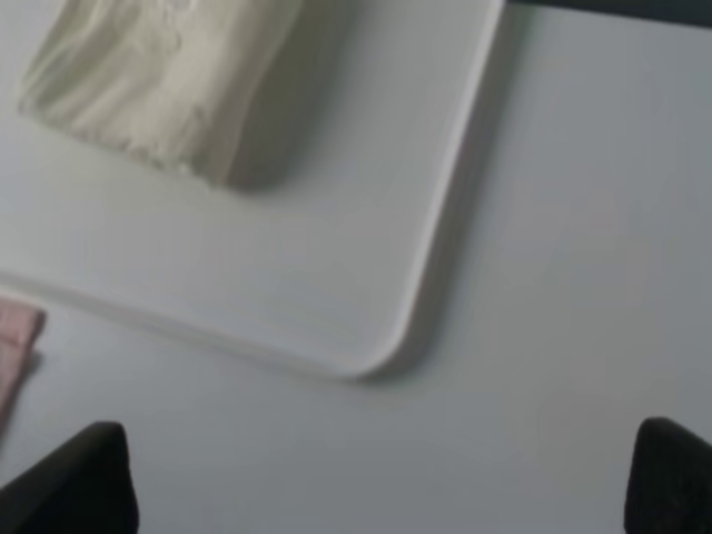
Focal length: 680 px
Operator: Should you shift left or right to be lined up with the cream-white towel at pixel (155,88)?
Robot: left
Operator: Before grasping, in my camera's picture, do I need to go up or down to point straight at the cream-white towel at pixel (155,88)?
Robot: up
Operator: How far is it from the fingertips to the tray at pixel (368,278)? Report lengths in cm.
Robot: 23.4 centimetres
